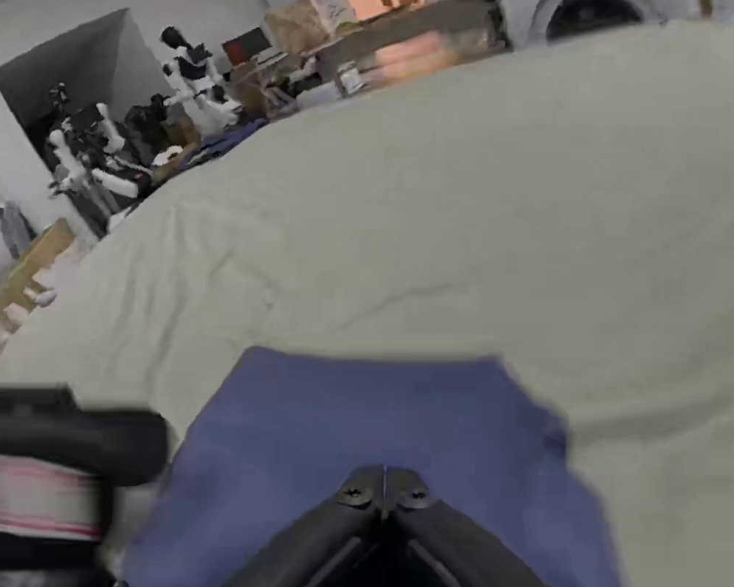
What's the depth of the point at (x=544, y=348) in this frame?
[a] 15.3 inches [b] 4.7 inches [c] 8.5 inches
[c] 8.5 inches
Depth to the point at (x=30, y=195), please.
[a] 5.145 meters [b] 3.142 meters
[b] 3.142 meters
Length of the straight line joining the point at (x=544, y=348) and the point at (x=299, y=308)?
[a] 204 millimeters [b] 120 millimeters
[a] 204 millimeters
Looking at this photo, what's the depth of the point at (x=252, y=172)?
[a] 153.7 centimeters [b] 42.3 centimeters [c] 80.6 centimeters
[c] 80.6 centimeters
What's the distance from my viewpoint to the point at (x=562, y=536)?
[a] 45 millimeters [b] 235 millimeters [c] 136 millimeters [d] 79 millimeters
[c] 136 millimeters
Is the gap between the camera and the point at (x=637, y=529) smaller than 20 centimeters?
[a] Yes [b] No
[a] Yes
